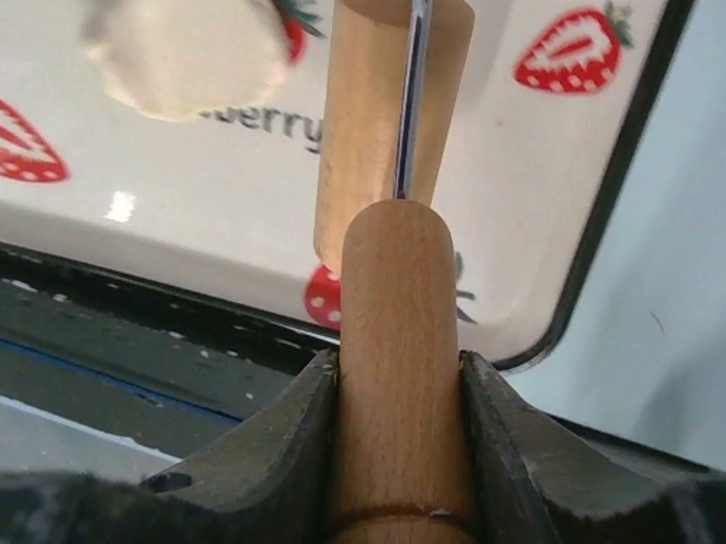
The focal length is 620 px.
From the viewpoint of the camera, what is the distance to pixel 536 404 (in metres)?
0.33

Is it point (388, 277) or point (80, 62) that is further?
point (80, 62)

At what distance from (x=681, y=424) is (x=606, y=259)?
11.1 cm

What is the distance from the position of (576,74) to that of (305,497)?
0.640 feet

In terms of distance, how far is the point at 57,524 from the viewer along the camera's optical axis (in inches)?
1.41

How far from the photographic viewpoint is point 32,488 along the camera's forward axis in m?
0.04

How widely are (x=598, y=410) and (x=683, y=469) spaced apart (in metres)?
0.06

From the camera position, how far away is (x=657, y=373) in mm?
297

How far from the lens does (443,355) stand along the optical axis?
0.13 metres

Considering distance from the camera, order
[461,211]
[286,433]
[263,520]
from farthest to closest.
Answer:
[461,211], [286,433], [263,520]

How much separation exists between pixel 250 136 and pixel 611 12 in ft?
0.52

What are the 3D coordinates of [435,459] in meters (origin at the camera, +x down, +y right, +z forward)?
(0.033, 0.013, 0.107)

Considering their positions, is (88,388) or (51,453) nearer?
(88,388)

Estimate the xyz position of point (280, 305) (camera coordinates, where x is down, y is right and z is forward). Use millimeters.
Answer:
(18, -44, 340)

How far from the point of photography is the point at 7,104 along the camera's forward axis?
1.041 feet

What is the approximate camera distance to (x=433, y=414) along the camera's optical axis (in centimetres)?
11.4

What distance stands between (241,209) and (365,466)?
0.22m

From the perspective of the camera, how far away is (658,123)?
232mm

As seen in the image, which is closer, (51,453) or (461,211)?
(461,211)

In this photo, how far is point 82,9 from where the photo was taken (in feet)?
0.91

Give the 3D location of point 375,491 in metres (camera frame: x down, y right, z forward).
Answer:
(0.037, 0.002, 0.103)

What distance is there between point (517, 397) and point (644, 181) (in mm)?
173

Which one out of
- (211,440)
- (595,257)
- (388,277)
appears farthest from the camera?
(211,440)
